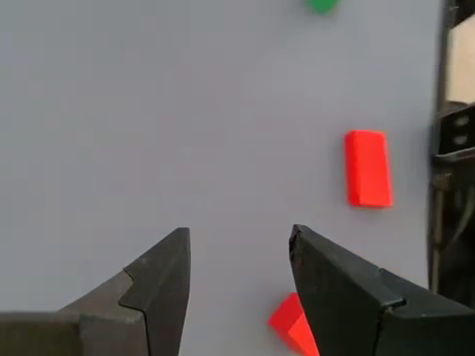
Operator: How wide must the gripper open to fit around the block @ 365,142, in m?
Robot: About 0.033 meters.
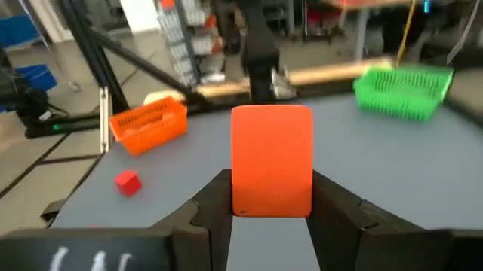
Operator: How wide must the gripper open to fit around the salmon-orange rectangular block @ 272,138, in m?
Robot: About 0.030 meters.
